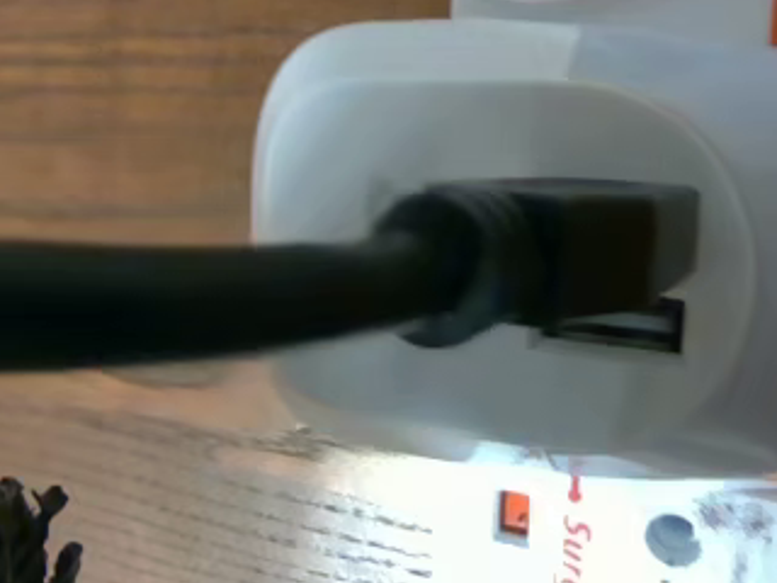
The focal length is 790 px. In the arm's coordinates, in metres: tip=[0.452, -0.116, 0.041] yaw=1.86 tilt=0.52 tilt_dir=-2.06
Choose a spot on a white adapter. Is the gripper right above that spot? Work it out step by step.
White adapter: at (416, 105)
Where the gripper would land: (476, 454)
Offset right in the image ≈ 0.005 m (as if seen from straight overhead; perspective puts the point's pixel left of the landing spot)
Offset up in the image ≈ 0.050 m
Image right, in the arm's axes = (cos(yaw), sin(yaw)) = (cos(1.86), sin(1.86)) = (-0.285, 0.958)
Image up, in the arm's axes = (-sin(yaw), cos(yaw)) = (-0.958, -0.285)
Move = offset right × image right + offset up × image up = 0.005 × (-0.285, 0.958) + 0.050 × (-0.958, -0.285) = (-0.049, -0.009) m
Goal = tip + move = (0.452, -0.116) + (-0.049, -0.009) = (0.403, -0.125) m
Length of the move = √((-0.049)² + (-0.009)²) = 0.050 m
Lined up (within 0.02 m)? 0.050 ≥ 0.02, so no
